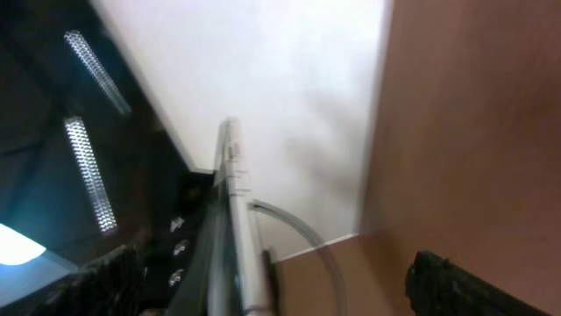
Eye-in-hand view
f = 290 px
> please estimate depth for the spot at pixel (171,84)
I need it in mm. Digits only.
439
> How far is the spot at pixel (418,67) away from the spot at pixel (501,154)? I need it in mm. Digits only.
160
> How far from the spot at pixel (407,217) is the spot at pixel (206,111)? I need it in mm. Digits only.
427
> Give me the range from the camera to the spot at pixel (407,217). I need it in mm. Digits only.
551
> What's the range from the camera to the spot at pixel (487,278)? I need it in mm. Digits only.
371
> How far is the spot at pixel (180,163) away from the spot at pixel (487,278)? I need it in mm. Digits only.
582
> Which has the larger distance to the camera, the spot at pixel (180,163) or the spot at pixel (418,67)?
spot at pixel (180,163)
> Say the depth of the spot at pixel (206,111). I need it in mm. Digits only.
487
